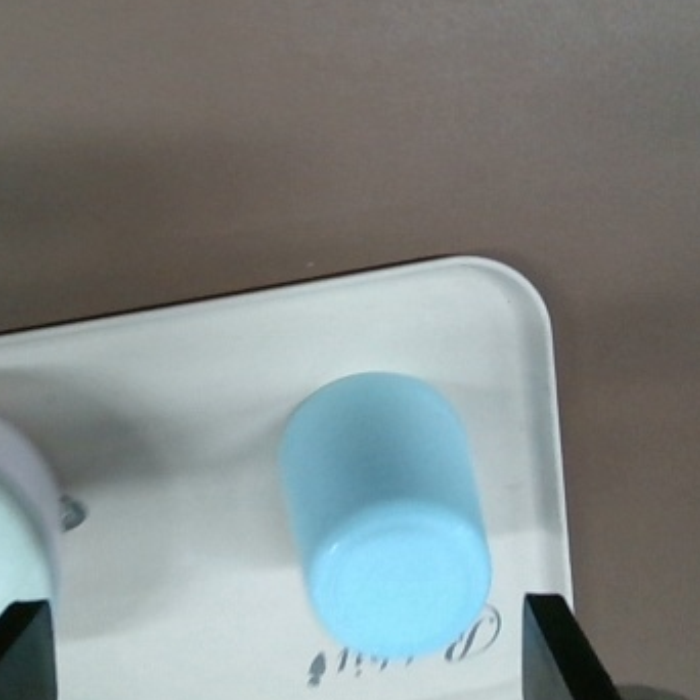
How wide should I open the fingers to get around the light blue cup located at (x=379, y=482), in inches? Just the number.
2.3
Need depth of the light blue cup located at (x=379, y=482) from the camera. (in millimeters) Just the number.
238
